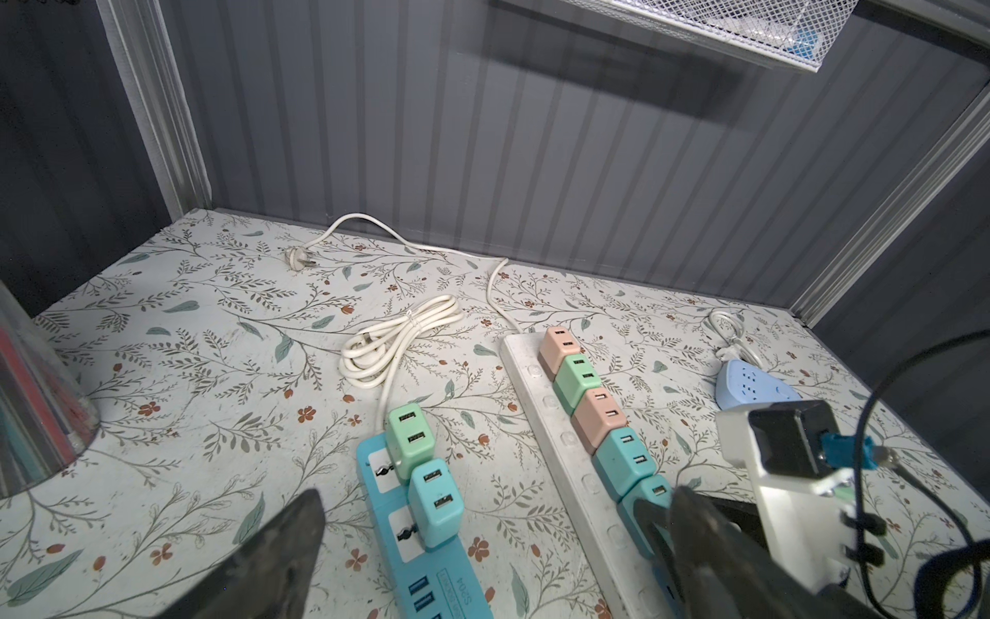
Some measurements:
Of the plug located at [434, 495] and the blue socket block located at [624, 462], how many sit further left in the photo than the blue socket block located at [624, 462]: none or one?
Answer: one
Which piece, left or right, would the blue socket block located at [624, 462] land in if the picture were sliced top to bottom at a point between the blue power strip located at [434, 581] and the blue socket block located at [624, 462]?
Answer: right
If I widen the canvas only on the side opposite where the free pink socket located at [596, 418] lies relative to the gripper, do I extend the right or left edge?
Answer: left
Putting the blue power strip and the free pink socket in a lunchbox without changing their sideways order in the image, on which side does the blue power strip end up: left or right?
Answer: left
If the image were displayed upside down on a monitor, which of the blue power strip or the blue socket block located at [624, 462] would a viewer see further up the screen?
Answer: the blue power strip
